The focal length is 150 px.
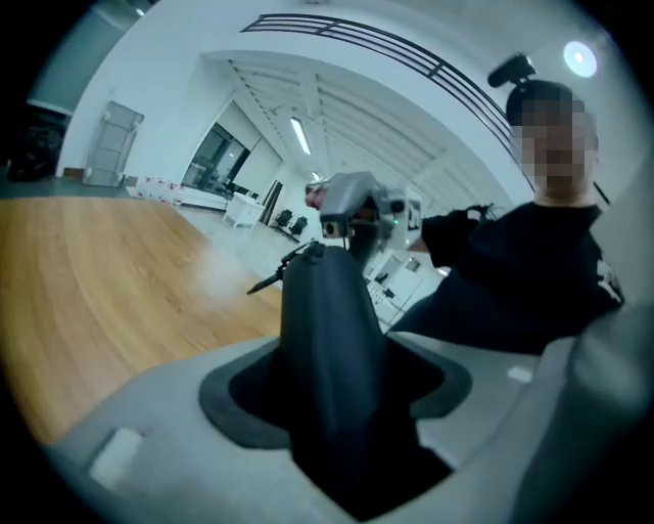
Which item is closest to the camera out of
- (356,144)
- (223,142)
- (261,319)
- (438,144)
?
(261,319)

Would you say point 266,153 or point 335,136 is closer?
point 335,136

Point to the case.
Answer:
(328, 338)

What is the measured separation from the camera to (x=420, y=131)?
1.214m

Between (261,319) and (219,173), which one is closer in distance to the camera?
(261,319)

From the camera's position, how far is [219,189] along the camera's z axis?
3379mm

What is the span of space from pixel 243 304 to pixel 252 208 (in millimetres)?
3826

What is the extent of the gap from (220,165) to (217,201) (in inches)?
35.82

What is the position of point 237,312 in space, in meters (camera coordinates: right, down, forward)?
(-0.247, 0.136, 0.348)

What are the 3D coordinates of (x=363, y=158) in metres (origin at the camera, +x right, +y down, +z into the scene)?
(0.518, -1.789, 2.394)

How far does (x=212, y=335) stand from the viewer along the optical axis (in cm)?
24.9

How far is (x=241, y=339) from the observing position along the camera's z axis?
291 millimetres

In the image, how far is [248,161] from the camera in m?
3.561

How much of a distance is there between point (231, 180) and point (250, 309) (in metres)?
4.727

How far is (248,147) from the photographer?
3233 mm

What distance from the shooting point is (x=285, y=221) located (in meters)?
5.394

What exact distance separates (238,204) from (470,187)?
14.170 ft

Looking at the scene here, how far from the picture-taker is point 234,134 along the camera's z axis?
2608mm
